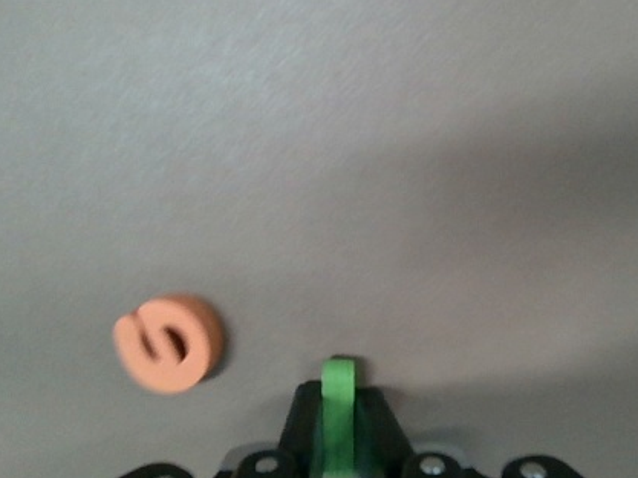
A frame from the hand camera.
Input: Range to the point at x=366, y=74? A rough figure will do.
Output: 14 centimeters
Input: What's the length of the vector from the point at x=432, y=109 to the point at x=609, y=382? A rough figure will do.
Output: 8 centimeters
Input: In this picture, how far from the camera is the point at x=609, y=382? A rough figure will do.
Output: 14 centimeters
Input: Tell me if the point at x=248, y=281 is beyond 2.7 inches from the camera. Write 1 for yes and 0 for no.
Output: 1
